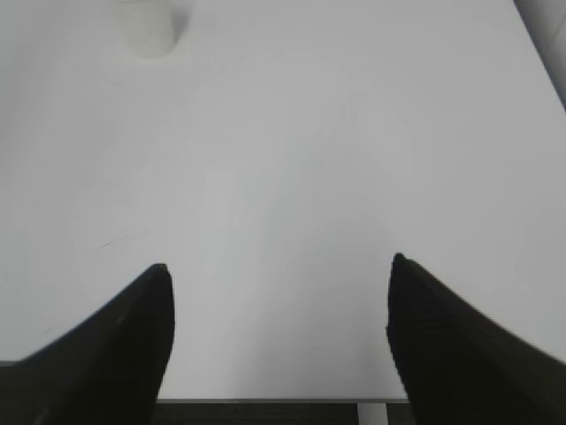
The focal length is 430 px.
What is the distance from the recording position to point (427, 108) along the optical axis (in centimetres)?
46.0

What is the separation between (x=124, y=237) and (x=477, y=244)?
0.300 meters

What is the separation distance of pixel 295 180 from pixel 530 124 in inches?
9.82

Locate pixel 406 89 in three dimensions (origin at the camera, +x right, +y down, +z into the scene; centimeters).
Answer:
(13.3, -11.7, 47.6)

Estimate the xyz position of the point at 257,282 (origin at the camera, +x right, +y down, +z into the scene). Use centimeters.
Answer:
(-2.2, 7.0, 35.1)

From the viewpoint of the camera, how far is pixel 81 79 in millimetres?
485

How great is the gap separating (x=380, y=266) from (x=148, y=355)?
28.4 centimetres

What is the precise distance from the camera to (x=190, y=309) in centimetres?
33.9

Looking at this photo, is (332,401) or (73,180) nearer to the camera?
(332,401)

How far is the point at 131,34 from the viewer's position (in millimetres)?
492

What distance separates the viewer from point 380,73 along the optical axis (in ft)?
1.615

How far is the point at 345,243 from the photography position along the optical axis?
37.0 centimetres

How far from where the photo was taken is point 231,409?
314 mm

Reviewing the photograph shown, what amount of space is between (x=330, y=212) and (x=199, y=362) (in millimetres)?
163

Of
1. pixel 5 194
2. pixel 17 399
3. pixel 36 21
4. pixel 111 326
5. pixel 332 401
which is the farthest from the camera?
pixel 36 21

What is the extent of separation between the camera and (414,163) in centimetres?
41.9

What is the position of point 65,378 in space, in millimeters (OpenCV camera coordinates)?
(-35, 29, 69)

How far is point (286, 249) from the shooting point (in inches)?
14.46

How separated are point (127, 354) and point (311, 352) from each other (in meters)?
0.252

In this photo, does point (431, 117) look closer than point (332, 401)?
No

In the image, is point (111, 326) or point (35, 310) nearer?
point (111, 326)

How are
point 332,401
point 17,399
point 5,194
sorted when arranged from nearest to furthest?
point 17,399, point 332,401, point 5,194

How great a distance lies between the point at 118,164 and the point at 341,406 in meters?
0.290
